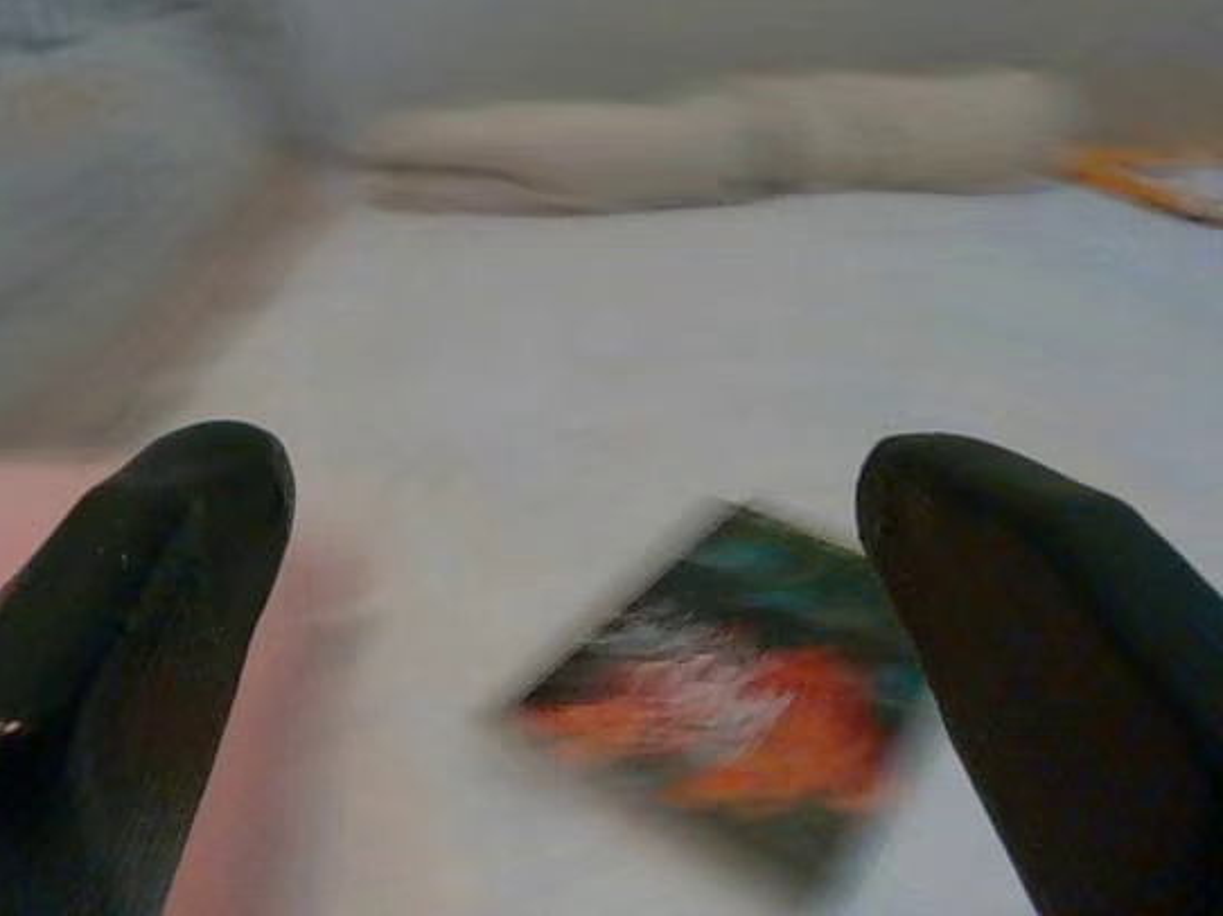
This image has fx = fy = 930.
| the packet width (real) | 13.5 centimeters |
